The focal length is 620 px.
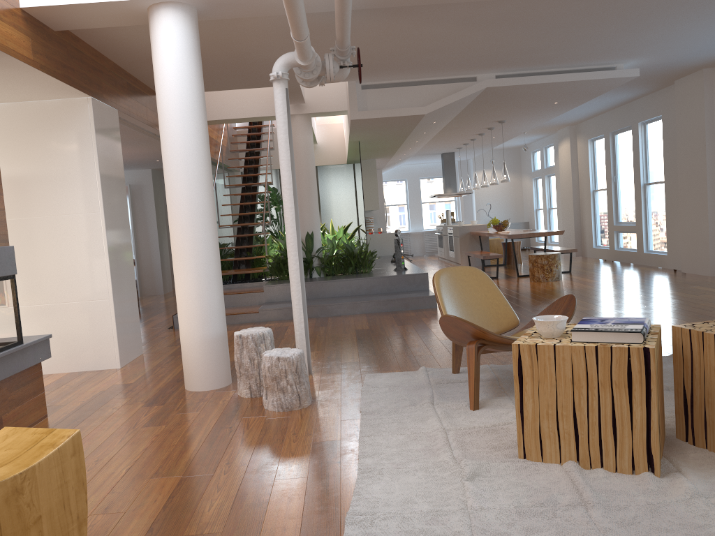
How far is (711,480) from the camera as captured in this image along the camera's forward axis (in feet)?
7.70

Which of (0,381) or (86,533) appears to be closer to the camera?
(86,533)

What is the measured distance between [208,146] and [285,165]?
1.79 feet

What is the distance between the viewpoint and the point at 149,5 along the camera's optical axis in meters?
4.14

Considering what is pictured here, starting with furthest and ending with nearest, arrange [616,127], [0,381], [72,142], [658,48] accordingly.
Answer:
[616,127] > [658,48] > [72,142] > [0,381]

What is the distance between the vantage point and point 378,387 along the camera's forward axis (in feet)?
13.0

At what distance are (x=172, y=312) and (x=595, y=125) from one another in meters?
8.41

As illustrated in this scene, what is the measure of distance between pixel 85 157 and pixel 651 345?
14.8ft

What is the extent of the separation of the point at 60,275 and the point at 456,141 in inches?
348

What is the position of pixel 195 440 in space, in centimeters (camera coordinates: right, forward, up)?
(-86, 327, -91)

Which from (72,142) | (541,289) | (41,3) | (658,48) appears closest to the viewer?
(41,3)

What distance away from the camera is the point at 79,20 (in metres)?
4.31

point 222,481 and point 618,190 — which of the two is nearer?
point 222,481

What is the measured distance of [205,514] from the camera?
94.7 inches

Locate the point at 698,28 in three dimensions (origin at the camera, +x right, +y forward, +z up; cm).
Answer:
(334, 607, 234)

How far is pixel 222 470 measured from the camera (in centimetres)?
283

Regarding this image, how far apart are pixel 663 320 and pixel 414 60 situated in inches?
138

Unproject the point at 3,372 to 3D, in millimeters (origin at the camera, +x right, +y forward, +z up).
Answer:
(-1973, 3454, -582)

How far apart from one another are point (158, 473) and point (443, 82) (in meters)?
5.84

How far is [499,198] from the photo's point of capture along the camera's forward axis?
16.7m

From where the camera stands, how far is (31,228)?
5147mm

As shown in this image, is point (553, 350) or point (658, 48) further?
point (658, 48)

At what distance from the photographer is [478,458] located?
2729 mm
